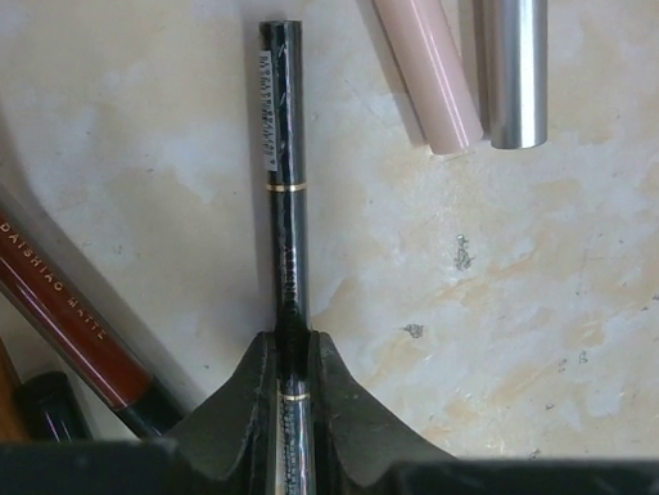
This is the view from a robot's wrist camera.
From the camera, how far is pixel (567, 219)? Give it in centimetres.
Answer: It's roughly 15.8 centimetres from the lens.
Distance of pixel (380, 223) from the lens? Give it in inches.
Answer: Somewhere near 5.8 inches.
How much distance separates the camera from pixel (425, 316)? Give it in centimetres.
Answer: Its depth is about 16.0 centimetres.
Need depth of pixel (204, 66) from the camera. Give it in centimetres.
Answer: It's roughly 12.4 centimetres from the lens.
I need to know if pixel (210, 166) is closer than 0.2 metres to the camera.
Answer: yes
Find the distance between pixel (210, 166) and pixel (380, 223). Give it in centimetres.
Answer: Estimated: 4.6 centimetres.
